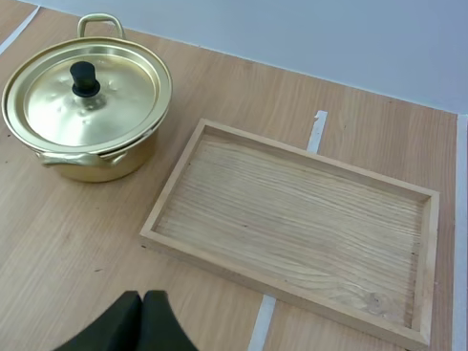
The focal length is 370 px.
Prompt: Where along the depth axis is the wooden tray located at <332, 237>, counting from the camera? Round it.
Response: 37 centimeters.

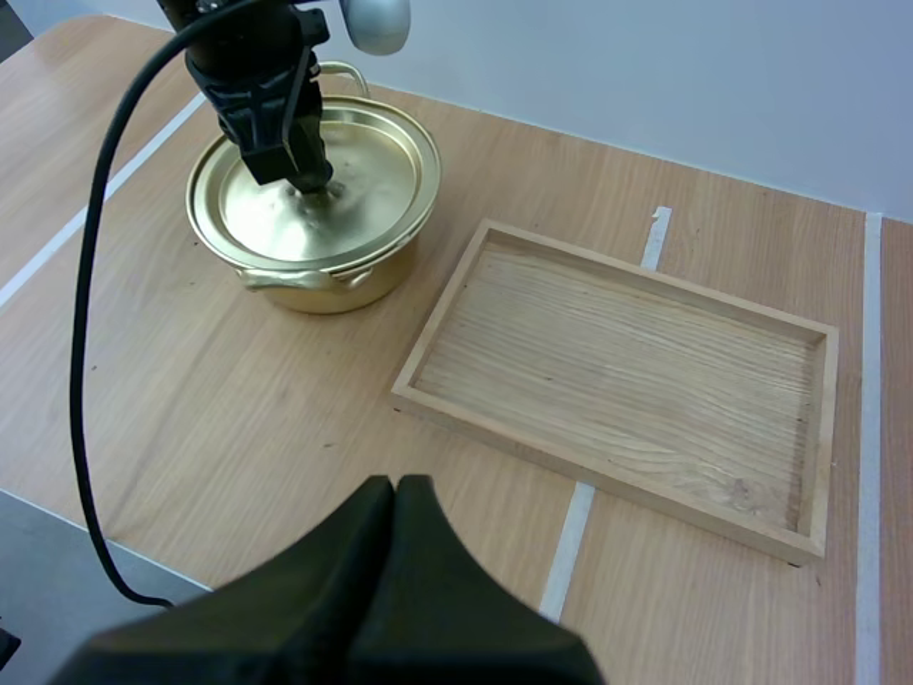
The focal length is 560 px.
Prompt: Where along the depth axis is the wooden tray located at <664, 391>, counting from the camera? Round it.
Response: 37 centimeters.

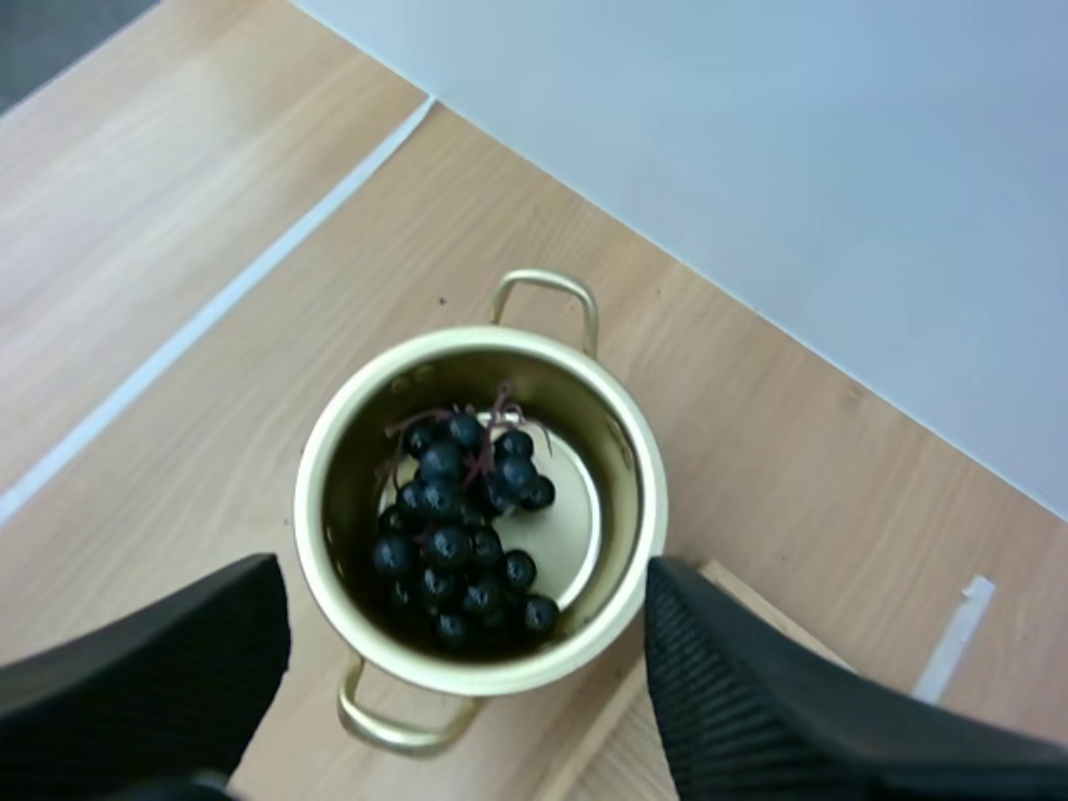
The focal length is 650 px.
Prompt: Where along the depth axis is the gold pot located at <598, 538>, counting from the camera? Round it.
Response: 34 centimeters.

